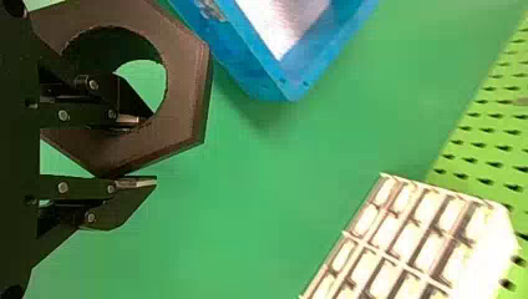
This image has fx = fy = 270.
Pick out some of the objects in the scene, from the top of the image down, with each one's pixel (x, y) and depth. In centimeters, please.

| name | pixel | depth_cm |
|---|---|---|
| blue plastic box | [275, 50] | 40.0 |
| green perforated board | [486, 156] | 63.9 |
| white plastic grid block | [409, 239] | 48.0 |

